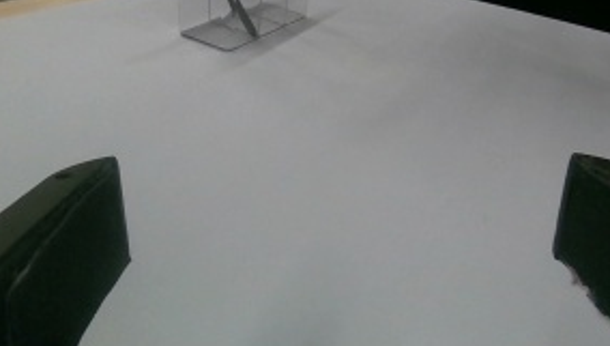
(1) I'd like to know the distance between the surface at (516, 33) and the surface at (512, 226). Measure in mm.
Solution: Approximately 316 mm.
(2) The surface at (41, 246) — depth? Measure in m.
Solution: About 0.066 m from the camera.
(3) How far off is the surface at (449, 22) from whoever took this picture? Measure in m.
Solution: It's 0.484 m away.
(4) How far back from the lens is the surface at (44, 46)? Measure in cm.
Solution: I'd say 34.6 cm.
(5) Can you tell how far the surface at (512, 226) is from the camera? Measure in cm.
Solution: Looks like 24.5 cm.
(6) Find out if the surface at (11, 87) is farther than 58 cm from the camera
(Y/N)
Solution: N
